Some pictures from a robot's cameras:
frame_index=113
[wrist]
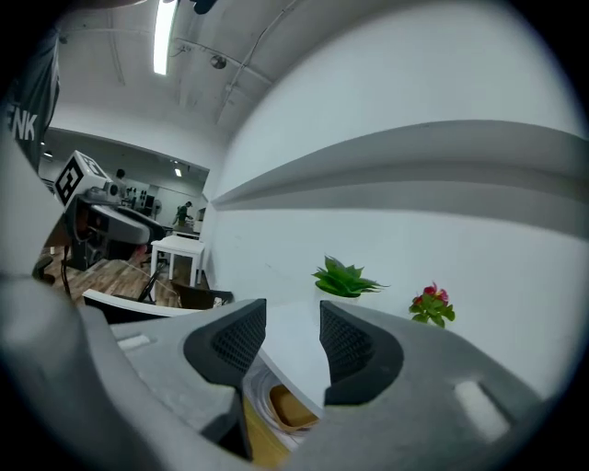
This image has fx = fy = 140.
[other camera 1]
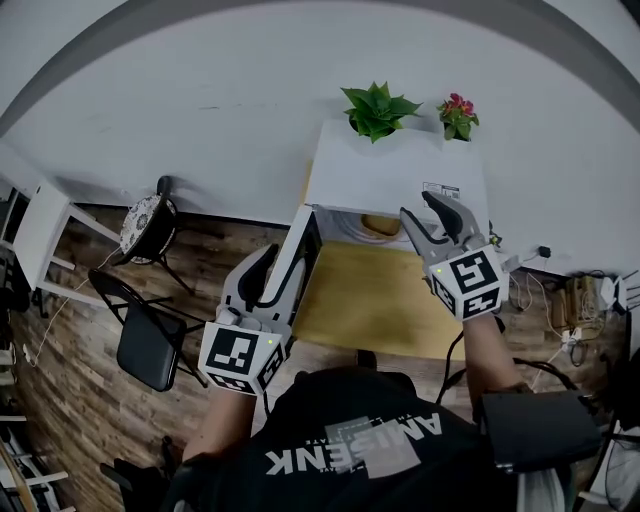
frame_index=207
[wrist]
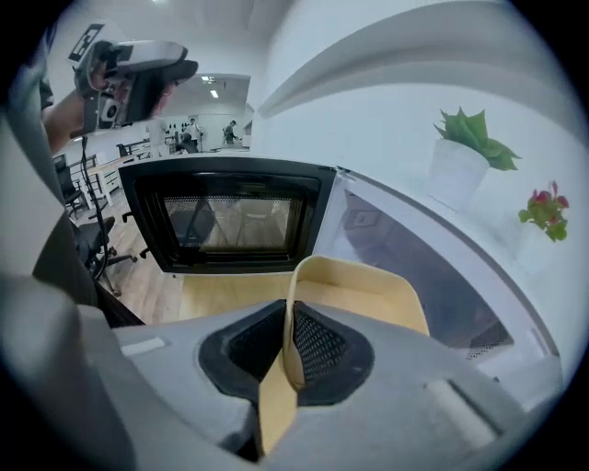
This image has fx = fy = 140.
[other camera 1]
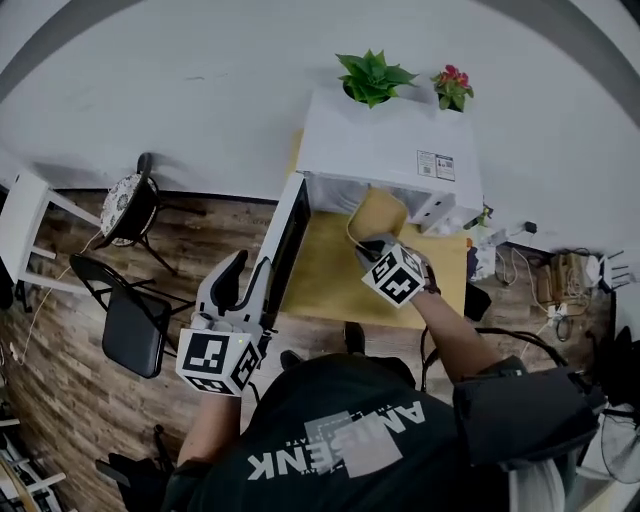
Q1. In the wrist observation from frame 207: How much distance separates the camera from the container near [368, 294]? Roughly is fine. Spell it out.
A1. Six inches

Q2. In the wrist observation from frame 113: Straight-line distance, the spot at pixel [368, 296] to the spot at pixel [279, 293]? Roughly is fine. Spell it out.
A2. Eighteen inches

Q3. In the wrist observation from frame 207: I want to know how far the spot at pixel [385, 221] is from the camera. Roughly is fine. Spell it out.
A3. Sixteen inches

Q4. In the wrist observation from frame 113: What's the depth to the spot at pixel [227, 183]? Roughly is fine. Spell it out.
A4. Fifty-five inches

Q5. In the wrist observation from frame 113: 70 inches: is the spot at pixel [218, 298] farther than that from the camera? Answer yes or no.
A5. No

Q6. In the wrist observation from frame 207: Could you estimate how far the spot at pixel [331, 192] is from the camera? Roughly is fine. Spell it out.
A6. Nine inches

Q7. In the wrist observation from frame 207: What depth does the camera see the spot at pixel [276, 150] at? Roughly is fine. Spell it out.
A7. Sixty inches

